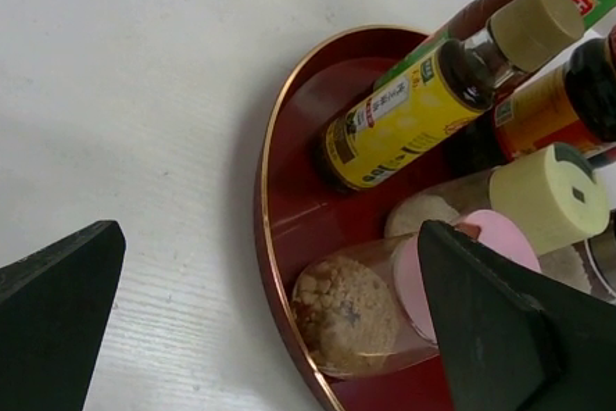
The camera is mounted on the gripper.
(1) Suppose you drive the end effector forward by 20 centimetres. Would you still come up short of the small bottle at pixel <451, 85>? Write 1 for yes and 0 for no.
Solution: 0
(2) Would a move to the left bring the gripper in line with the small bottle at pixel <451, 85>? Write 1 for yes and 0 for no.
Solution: 0
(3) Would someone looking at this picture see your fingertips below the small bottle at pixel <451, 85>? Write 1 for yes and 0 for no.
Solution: 1
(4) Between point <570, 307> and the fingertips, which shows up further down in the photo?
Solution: point <570, 307>
